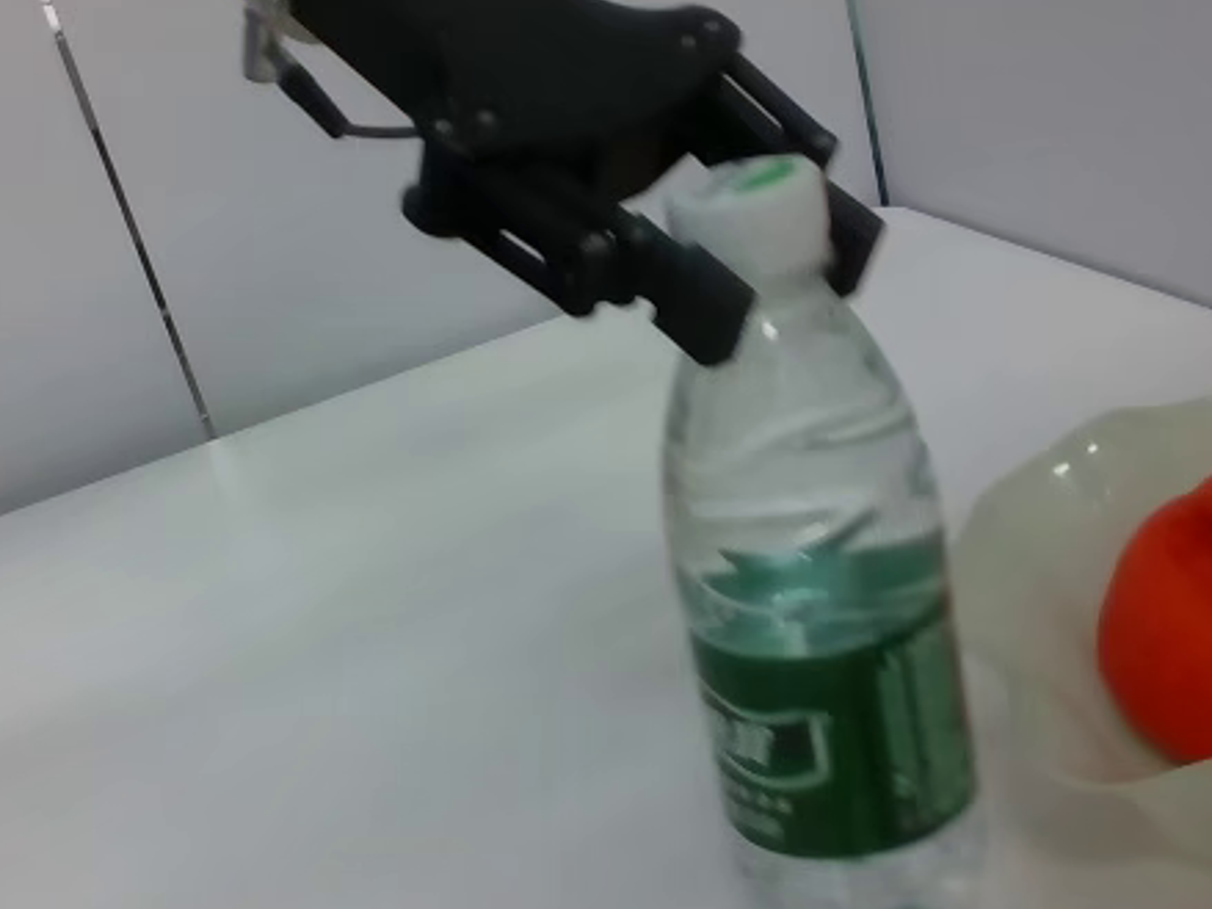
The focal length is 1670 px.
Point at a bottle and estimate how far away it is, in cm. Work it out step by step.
Pixel: (804, 515)
Opposite edges: (677, 586), (943, 533)
Size in pixels = sqrt((943 - 677)^2 + (586 - 533)^2) = 271 px
Physical size ≈ 5.9 cm
Distance = focal length * physical size / size in pixels = 1670 * 5.9 / 271 = 36.4 cm
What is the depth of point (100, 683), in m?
0.66
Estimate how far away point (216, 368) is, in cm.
87.7
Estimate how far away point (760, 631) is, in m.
0.36
